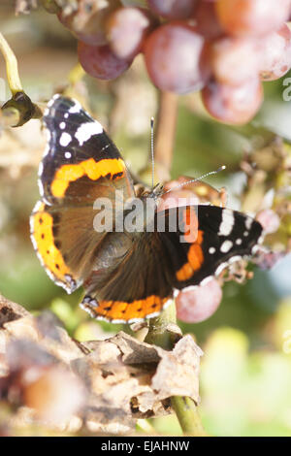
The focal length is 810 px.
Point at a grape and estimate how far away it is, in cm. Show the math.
Position in the image: (177, 58)
Endpoints: (160, 26), (193, 89)
Span in pixels = sqrt((193 - 160)^2 + (89 - 26)^2) = 71 px
Physical span: about 1.6 cm
Distance = focal length * physical span / span in pixels = 810 * 1.6 / 71 = 18.3 cm
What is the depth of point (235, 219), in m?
0.224
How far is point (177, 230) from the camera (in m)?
0.243
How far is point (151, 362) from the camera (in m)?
0.210
